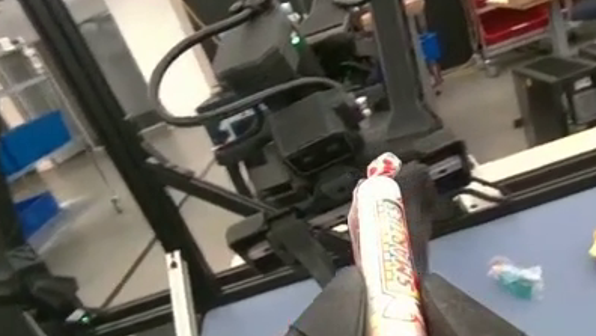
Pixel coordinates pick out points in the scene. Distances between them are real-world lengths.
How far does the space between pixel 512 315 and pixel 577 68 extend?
1978 millimetres

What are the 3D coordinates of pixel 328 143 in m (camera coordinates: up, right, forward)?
(0.015, 0.021, 0.322)

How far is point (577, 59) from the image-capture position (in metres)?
2.155

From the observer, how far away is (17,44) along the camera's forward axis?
4491 millimetres

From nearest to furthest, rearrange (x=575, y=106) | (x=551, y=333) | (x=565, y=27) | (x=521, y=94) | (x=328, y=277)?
(x=328, y=277)
(x=551, y=333)
(x=575, y=106)
(x=521, y=94)
(x=565, y=27)

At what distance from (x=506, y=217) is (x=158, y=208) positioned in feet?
1.506

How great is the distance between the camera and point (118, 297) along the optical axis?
3.039 m

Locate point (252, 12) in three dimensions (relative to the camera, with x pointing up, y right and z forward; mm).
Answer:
(111, -31, 365)

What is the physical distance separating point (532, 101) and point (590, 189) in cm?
186.9

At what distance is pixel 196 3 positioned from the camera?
4689 mm

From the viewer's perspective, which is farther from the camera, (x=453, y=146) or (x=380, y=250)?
(x=453, y=146)

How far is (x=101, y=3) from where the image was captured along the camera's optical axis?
4.880 m

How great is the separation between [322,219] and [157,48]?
15.956 ft

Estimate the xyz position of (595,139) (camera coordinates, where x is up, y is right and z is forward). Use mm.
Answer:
(45, 459, 711)

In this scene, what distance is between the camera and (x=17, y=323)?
2.296 metres

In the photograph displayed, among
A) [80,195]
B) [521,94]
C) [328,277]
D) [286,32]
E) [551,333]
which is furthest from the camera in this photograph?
[80,195]

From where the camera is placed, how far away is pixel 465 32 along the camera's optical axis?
173.53 inches

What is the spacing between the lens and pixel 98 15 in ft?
16.106

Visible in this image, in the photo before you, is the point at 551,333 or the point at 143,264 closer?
the point at 551,333

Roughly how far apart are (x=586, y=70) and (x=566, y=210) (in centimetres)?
175.4

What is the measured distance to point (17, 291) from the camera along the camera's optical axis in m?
0.723

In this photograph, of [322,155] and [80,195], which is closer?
[322,155]

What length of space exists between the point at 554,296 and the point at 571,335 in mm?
56
